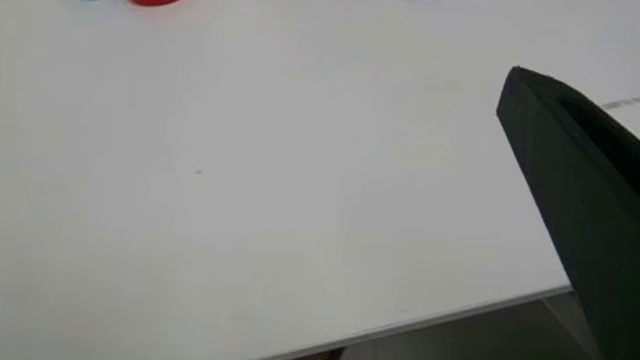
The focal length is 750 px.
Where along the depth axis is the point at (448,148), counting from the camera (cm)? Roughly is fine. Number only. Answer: 36
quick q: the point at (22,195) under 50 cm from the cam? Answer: Yes
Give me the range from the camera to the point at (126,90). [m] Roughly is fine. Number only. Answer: 0.35
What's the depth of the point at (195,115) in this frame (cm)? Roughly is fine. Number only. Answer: 35
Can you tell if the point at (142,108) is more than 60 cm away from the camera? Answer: No
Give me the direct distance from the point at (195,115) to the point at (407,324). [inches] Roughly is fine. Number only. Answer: 5
